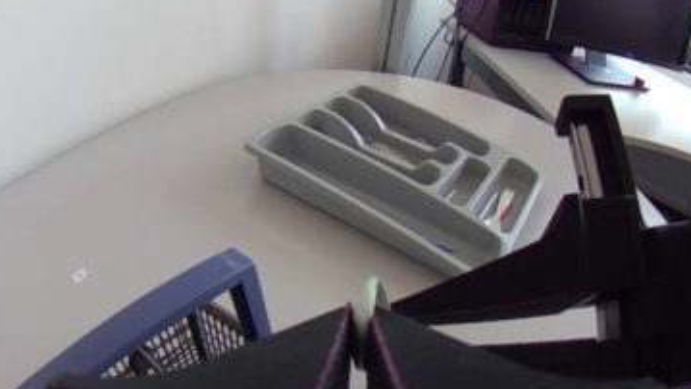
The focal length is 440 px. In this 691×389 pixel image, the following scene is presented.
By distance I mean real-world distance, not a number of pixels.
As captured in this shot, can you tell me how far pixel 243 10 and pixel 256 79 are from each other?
6.07 inches

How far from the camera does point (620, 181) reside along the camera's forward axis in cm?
12.9

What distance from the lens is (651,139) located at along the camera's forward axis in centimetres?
89.9

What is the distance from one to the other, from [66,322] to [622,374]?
47.4cm

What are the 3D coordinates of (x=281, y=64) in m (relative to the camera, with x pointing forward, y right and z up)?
(1.023, -0.155, 0.316)

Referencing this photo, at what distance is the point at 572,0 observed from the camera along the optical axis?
39.05 inches

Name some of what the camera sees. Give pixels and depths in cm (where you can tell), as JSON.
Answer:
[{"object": "grey organizer", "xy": [399, 178], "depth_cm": 55.0}, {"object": "spoon", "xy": [370, 299]}]

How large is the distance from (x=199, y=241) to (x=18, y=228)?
0.885 feet

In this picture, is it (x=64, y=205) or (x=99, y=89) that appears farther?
(x=99, y=89)

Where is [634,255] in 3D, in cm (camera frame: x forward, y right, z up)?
(10.9, 8.6, -1.8)

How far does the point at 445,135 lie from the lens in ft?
2.271

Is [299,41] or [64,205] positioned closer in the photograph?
[64,205]

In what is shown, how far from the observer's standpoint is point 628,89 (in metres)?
1.179

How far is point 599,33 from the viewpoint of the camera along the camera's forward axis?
41.84 inches

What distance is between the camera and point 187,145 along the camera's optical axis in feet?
2.147

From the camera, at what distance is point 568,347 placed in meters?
0.106

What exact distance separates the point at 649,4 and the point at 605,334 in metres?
1.399

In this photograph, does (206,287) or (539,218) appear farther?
(539,218)
